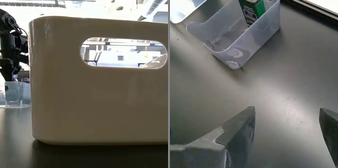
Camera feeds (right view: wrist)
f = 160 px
Shift the hand to face the dark box seen at (x=250, y=11): how much over and up or down (centimeters)? Left 6.7 centimeters, up 9.5 centimeters
How far away along the pointing direction is the dark box seen at (x=250, y=11) from the gripper fingertips (centimeters)? About 31.0 centimeters
